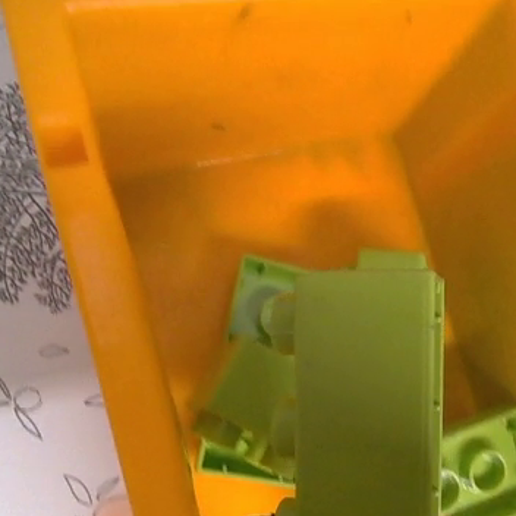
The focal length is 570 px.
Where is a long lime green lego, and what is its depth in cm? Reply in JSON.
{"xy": [364, 411], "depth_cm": 8.1}
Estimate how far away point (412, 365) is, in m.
0.080
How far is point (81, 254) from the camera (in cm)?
9.7
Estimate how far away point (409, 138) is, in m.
0.193
